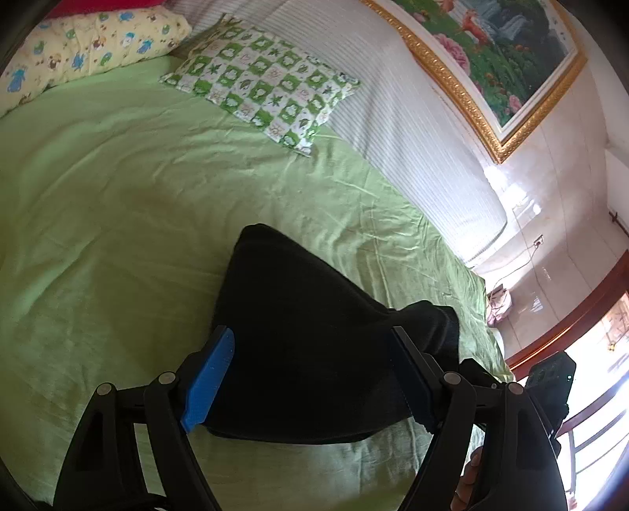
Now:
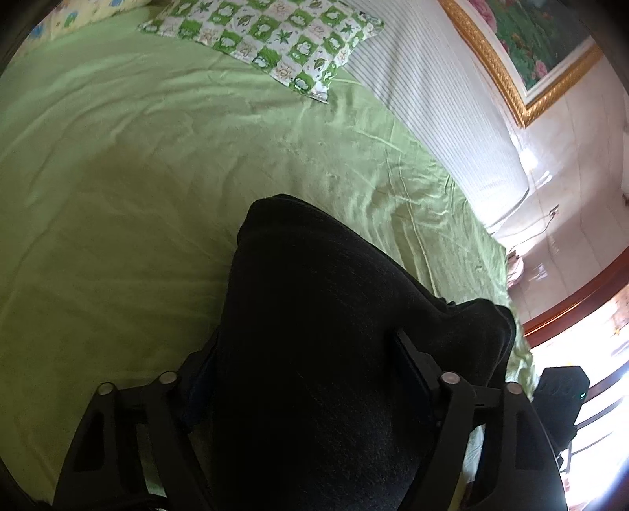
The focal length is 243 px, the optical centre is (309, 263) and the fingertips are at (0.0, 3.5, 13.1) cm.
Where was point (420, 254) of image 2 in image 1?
[380, 279]
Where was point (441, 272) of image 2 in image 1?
[400, 294]
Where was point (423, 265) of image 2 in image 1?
[381, 287]
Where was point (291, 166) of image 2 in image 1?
[273, 208]
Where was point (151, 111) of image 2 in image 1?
[177, 162]
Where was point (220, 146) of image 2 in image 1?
[224, 192]
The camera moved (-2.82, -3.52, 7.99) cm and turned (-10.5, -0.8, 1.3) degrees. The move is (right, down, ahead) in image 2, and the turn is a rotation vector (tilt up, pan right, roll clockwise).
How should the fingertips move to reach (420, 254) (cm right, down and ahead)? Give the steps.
Match in image 1: (380, 279)
Lens distortion: too large to triangulate
Estimated depth ≈ 30.0 cm
Right of the camera ≈ 14.9 cm
Down from the camera ≈ -1.2 cm
From the fingertips = (right, down, depth) - fingertips = (14.9, -1.2, 30.0) - (0.0, 3.5, 13.1) = (14.9, -4.7, 16.9) cm
Would the fingertips close on that exact spot? no
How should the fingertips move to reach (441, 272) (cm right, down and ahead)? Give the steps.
Match in image 1: (400, 294)
Lens distortion: too large to triangulate
Estimated depth ≈ 30.6 cm
Right of the camera ≈ 18.6 cm
Down from the camera ≈ 1.3 cm
From the fingertips = (right, down, depth) - fingertips = (18.6, 1.3, 30.6) - (0.0, 3.5, 13.1) = (18.6, -2.2, 17.5) cm
Would the fingertips close on that exact spot? no
